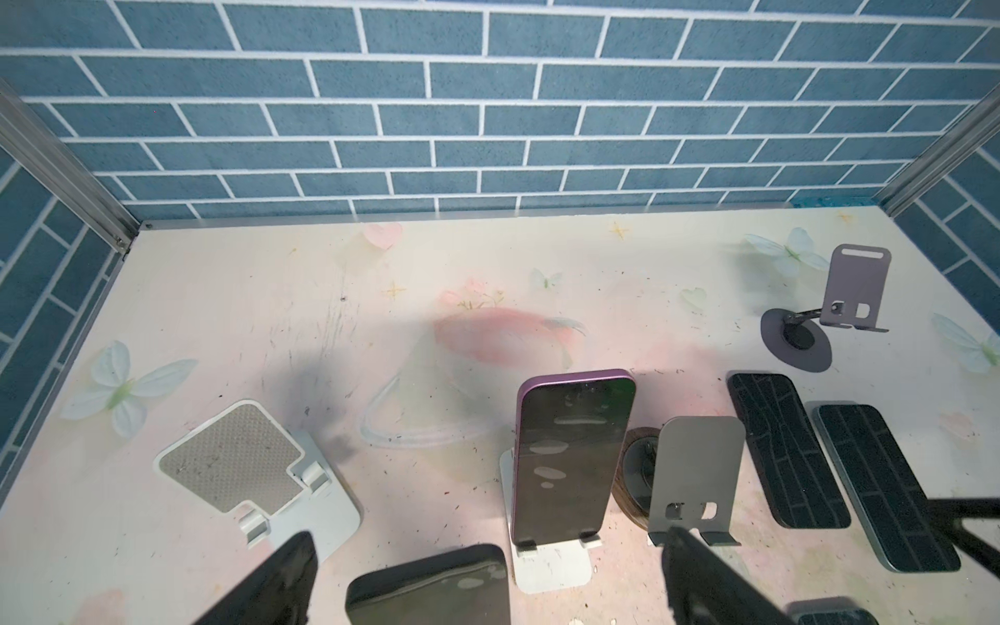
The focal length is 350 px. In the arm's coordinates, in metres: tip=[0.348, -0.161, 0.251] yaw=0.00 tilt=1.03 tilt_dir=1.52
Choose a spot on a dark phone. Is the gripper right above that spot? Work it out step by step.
Dark phone: pixel (430, 588)
Where the gripper would land: (475, 548)
Offset right in the picture ≈ -0.019 m
Offset up in the picture ≈ -0.014 m
Picture right, in the arm's axes = (cos(yaw), sin(yaw)) = (cos(0.00), sin(0.00)) = (1.000, 0.000)
Picture up, in the arm's axes = (-sin(yaw), cos(yaw)) = (0.000, 1.000)
Move = offset right × picture right + offset up × picture up = -0.019 × (1.000, 0.000) + (-0.014) × (0.000, 1.000) = (-0.019, -0.014) m
Target = tip + move = (0.348, -0.161) + (-0.019, -0.014) = (0.329, -0.175) m
Length of the move = √((-0.019)² + (-0.014)²) = 0.024 m
Lined up (within 0.02 m)? 0.024 ≥ 0.02, so no
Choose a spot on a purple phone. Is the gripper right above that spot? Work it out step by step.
Purple phone: pixel (571, 459)
Where the gripper would land: (475, 548)
Offset right in the picture ≈ 0.064 m
Offset up in the picture ≈ 0.048 m
Picture right, in the arm's axes = (cos(yaw), sin(yaw)) = (cos(0.00), sin(0.00)) = (1.000, 0.000)
Picture up, in the arm's axes = (-sin(yaw), cos(yaw)) = (0.000, 1.000)
Move = offset right × picture right + offset up × picture up = 0.064 × (1.000, 0.000) + 0.048 × (0.000, 1.000) = (0.064, 0.048) m
Target = tip + move = (0.348, -0.161) + (0.064, 0.048) = (0.412, -0.113) m
Length of the move = √(0.064² + 0.048²) = 0.080 m
Lined up (within 0.02 m)? 0.080 ≥ 0.02, so no
